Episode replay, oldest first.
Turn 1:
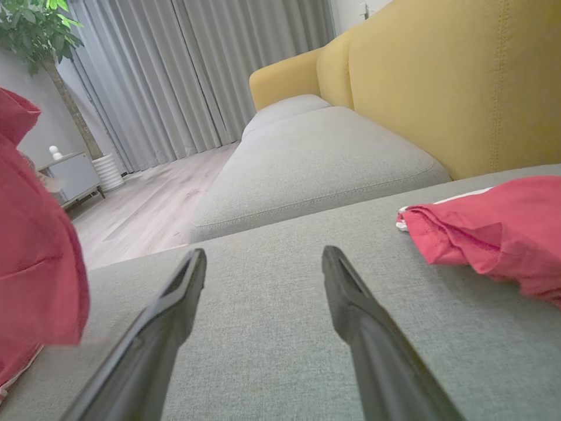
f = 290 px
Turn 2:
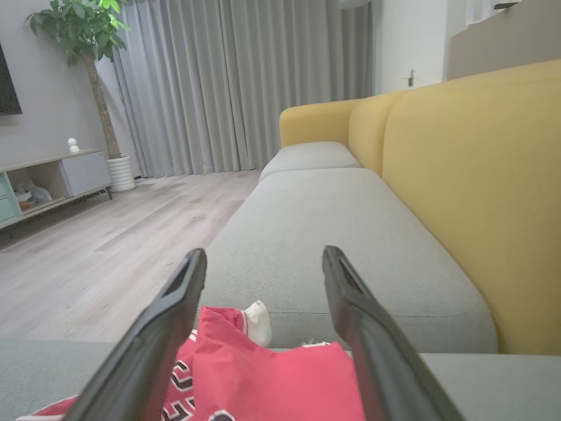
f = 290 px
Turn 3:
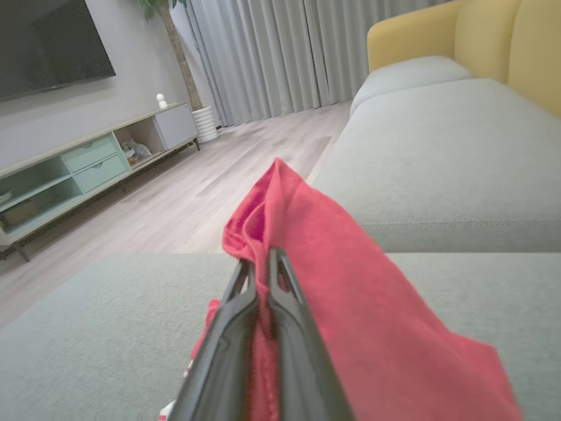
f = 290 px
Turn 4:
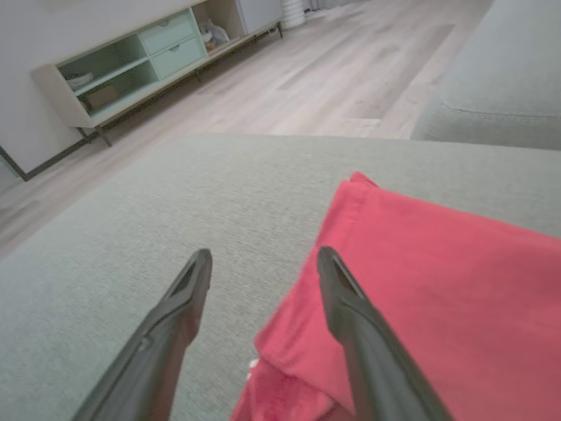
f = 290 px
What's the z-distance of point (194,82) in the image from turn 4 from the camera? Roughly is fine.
8 feet
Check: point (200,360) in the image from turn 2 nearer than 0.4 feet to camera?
nope
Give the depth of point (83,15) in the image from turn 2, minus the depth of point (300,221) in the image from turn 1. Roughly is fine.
7 feet
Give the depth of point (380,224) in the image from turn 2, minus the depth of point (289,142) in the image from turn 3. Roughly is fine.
-6 feet
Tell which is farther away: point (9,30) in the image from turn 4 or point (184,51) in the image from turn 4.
point (184,51) in the image from turn 4
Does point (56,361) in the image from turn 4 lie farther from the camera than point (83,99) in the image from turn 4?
nope
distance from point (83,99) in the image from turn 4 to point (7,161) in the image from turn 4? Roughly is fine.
2 feet
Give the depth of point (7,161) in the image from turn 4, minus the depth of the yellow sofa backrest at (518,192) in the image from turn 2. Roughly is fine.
4 feet
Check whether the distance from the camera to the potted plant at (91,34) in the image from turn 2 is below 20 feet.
yep
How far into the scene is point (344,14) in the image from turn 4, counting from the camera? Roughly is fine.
9 feet
